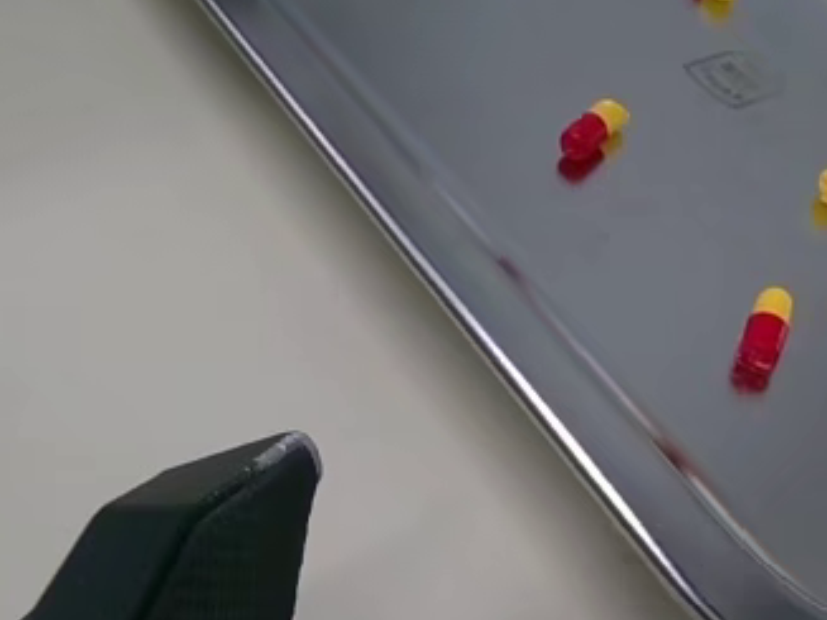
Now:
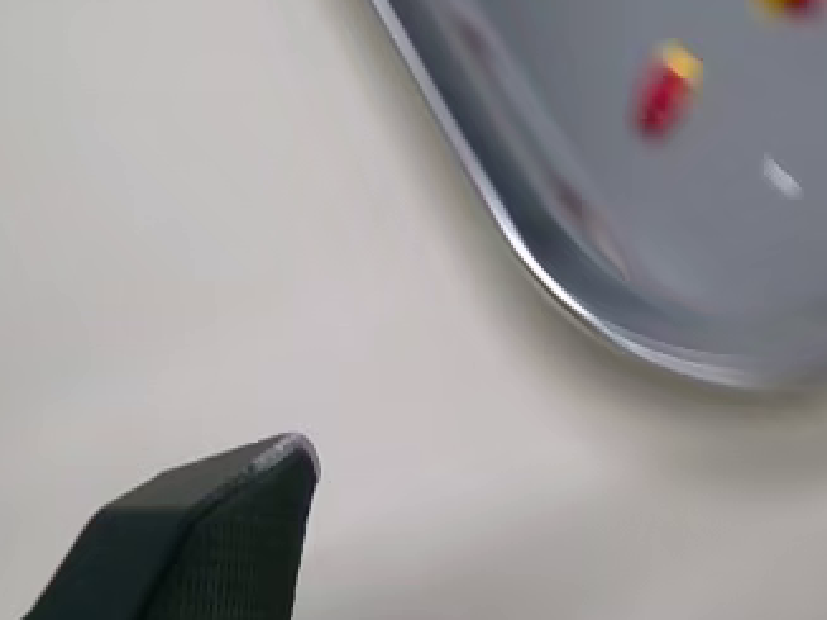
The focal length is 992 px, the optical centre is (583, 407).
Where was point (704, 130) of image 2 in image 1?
[808, 377]
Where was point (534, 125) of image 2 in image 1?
[614, 394]
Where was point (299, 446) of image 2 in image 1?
on the gripper
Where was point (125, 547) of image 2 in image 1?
on the gripper
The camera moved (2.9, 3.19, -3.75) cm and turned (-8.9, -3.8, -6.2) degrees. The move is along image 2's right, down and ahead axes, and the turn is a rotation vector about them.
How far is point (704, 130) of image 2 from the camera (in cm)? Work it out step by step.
In image 1: (808, 377)
Lens distortion: small
Corrected for the turn = (808, 377) rotated by (8.9, 3.8, 6.2) degrees = (893, 248)
Shift in x = 893 - 704 = 189 px
Pixels from centre = 893 - 583 = 310 px
Depth = (focal length * move right - pixels from centre * move ahead) / shift = (992 * 2.9 - 310 * (-3.75)) / 189 = (2876.8 - (-1162.5)) / 189 = 4039.3 / 189 = 21.4 cm
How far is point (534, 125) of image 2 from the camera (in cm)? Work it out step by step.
In image 1: (614, 394)
Lens distortion: small
Corrected for the turn = (614, 394) rotated by (8.9, 3.8, 6.2) degrees = (691, 245)
Shift in x = 691 - 534 = 157 px
Pixels from centre = 691 - 583 = 108 px
Depth = (focal length * move right - pixels from centre * move ahead) / shift = (992 * 2.9 - 108 * (-3.75)) / 157 = (2876.8 - (-405)) / 157 = 3281.8 / 157 = 20.9 cm
